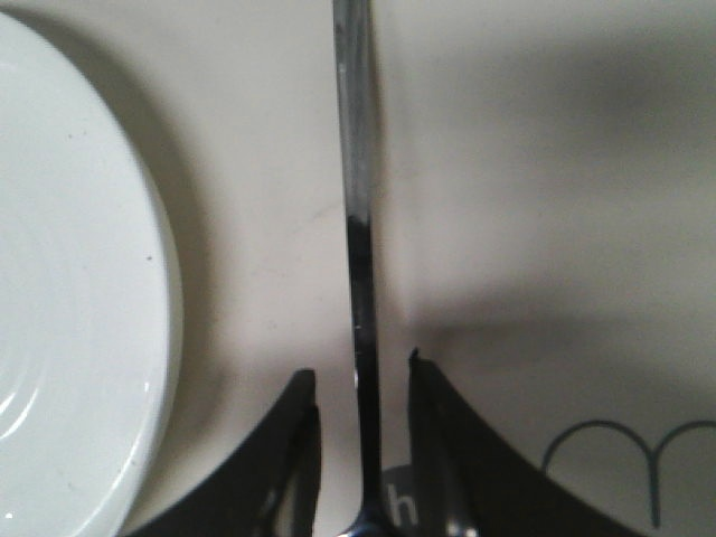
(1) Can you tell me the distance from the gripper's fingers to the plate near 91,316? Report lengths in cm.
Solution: roughly 8.9 cm
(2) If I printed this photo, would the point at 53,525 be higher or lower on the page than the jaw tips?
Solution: lower
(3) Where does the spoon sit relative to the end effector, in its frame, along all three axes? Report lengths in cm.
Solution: left 0.3 cm, up 5.8 cm and forward 5.0 cm
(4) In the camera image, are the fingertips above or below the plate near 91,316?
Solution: below
